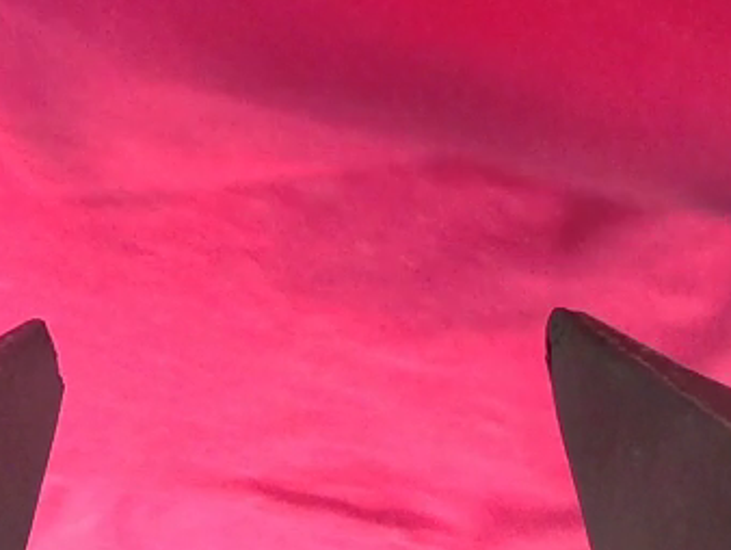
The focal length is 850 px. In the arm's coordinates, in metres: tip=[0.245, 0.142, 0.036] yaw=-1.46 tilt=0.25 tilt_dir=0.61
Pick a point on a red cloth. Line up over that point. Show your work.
Red cloth: at (282, 48)
Spot straight below the gripper: (319, 250)
Offset right in the image ≈ -0.005 m
Offset up in the image ≈ 0.044 m
Image right, in the arm's axes = (cos(yaw), sin(yaw)) = (cos(-1.46), sin(-1.46)) = (0.111, -0.994)
Image up, in the arm's axes = (-sin(yaw), cos(yaw)) = (0.994, 0.111)
Move = offset right × image right + offset up × image up = -0.005 × (0.111, -0.994) + 0.044 × (0.994, 0.111) = (0.043, 0.010) m
Goal = tip + move = (0.245, 0.142) + (0.043, 0.010) = (0.288, 0.152) m
Distance to move = √(0.043² + 0.010²) = 0.044 m
Already lined up (within 0.02 m)? 0.044 ≥ 0.02, so no
